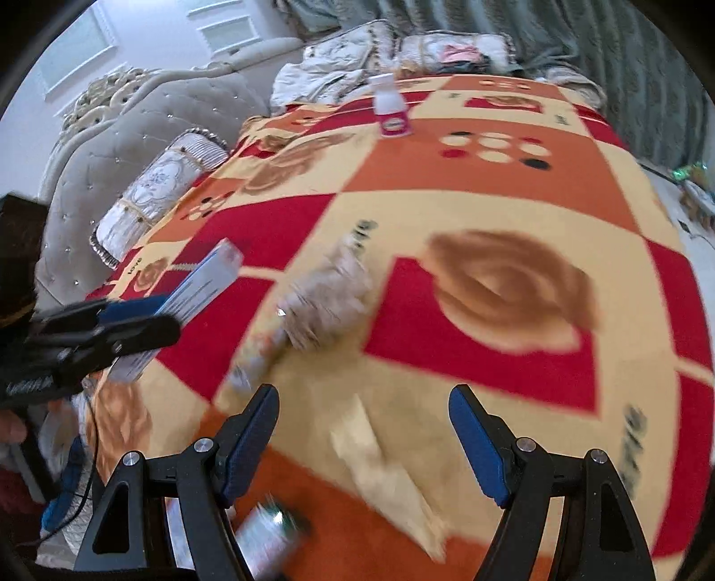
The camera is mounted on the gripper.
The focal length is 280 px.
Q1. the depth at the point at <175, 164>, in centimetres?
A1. Roughly 73.2 centimetres

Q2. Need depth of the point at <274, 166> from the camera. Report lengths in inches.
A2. Roughly 16.3 inches

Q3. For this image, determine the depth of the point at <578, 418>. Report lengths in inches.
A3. Roughly 4.4 inches

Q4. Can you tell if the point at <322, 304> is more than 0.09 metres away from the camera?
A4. Yes

